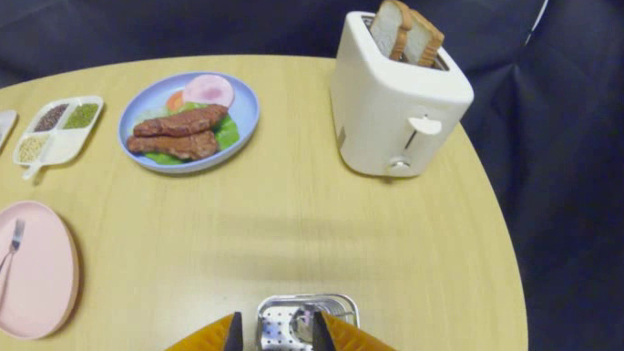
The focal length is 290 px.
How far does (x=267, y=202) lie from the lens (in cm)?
34.8

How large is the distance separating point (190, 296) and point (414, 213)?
297 mm

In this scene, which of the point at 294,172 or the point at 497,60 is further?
the point at 497,60

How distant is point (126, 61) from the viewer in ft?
1.85

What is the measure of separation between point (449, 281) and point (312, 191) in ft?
0.73

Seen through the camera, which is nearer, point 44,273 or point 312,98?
point 44,273

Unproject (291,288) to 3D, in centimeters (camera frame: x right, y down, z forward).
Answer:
(-1.9, 13.6, 28.8)

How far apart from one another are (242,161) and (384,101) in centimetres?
20.2

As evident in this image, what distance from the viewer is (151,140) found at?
0.34 meters

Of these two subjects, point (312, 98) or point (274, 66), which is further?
point (274, 66)

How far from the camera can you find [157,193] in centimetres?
33.0

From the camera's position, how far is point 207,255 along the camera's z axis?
0.29m

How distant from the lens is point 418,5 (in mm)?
544

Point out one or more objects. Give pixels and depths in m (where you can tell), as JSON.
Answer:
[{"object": "shiny spoon bowl", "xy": [302, 324], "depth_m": 0.251}, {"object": "fork", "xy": [1, 269]}, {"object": "white toaster", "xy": [394, 103], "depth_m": 0.279}, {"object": "white divided dish", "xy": [58, 129], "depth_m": 0.341}, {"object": "pink plate", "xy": [40, 285], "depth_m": 0.209}]

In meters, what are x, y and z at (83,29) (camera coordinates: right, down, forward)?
(-0.520, -0.415, 0.442)

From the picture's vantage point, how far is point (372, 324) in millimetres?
274

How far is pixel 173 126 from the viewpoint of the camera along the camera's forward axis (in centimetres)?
34.1

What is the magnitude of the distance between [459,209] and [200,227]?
0.35 metres
